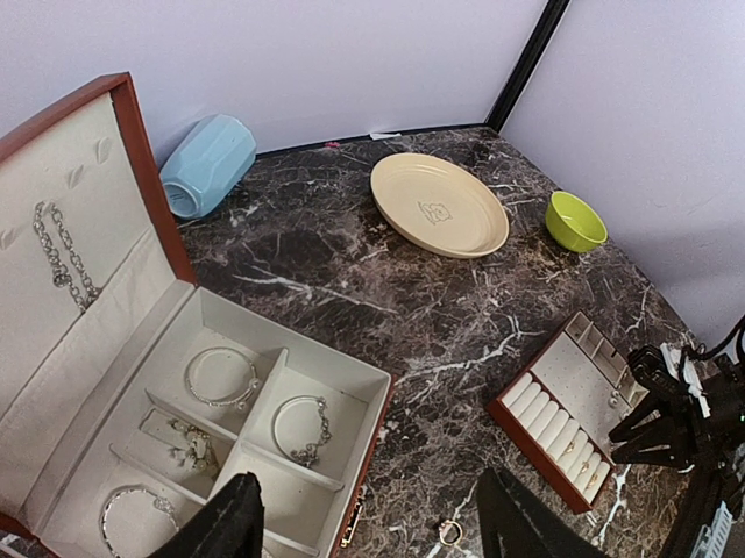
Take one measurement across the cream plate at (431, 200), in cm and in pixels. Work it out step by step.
Real size ≈ 19.6 cm
Edges: (372, 173), (506, 239)
Size in the image = √((506 - 372)² + (239 - 173)²) = 149 px
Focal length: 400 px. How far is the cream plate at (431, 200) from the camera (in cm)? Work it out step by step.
Depth = focal length · real size / size in the image = 400 · 19.6 / 149 = 52.6 cm
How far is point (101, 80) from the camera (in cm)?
17.0
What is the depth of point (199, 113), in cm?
42.7
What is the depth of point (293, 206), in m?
0.468
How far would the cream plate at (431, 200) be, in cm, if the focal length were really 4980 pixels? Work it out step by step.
Depth = focal length · real size / size in the image = 4980 · 19.6 / 149 = 655.1 cm
